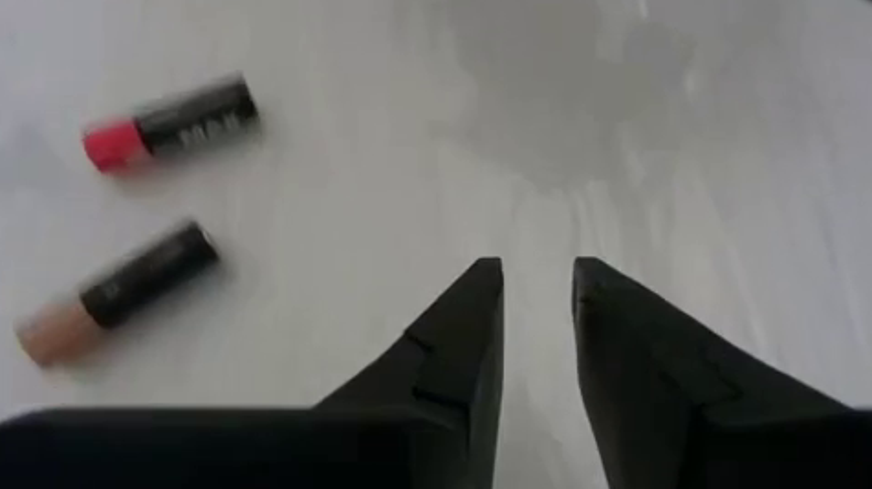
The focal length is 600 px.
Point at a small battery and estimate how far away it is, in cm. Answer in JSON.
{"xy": [68, 328], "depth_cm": 15.0}
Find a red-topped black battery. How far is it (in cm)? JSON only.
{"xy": [211, 112], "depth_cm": 18.2}
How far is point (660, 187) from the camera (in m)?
0.185
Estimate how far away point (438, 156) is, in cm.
18.8
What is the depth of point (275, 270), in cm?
16.9
